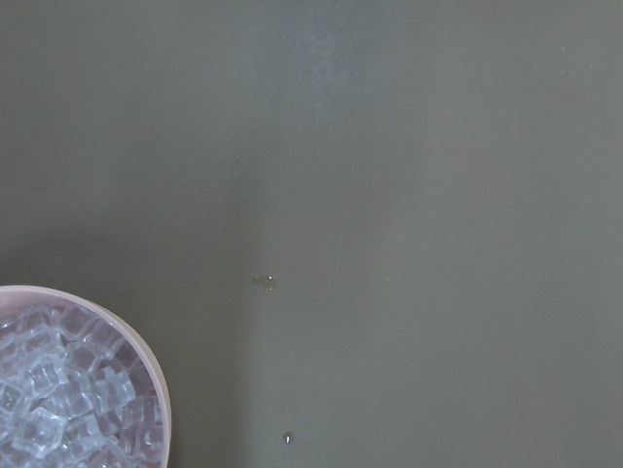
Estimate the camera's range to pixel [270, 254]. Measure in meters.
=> about 0.402 m
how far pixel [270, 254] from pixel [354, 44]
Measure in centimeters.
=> about 21.3 cm
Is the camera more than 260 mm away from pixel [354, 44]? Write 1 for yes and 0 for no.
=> 1
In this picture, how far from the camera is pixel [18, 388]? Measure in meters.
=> about 0.320 m
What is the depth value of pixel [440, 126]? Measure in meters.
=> about 0.421 m
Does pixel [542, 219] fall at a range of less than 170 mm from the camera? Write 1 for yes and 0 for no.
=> 0
